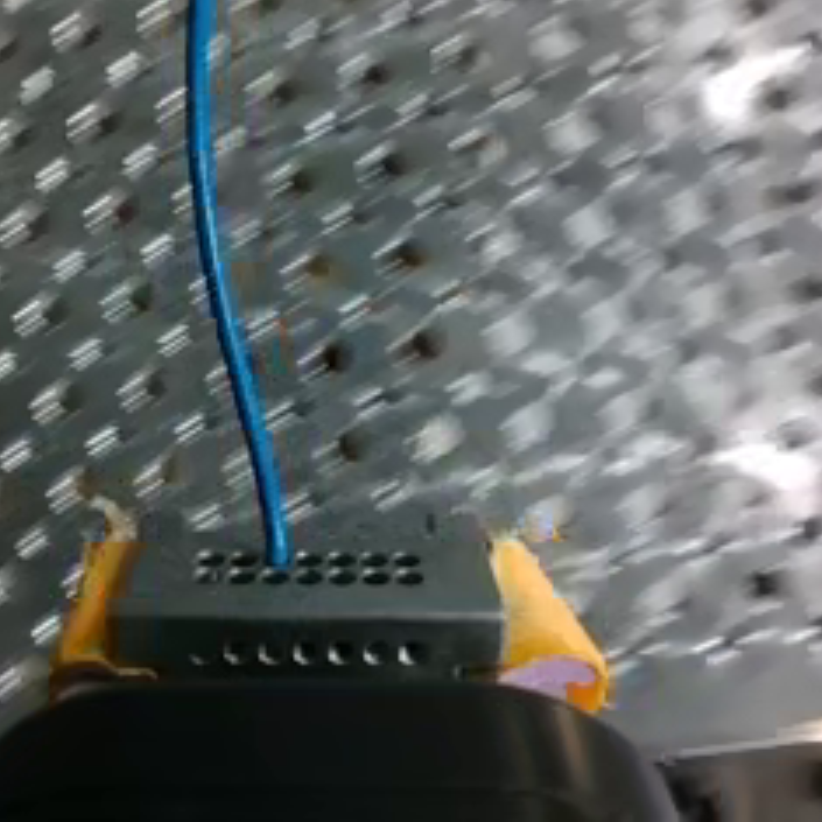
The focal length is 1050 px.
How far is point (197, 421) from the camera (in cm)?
22.8
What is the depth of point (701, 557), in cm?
21.6
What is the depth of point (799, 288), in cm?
21.4
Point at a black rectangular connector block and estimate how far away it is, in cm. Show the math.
Pixel: (383, 606)
Opposite edges: (127, 591), (494, 591)
Span in the image = 494 - 127 = 367 px
True span: about 4.0 cm
Depth = focal length * true span / span in the image = 1050 * 4.0 / 367 = 11.4 cm
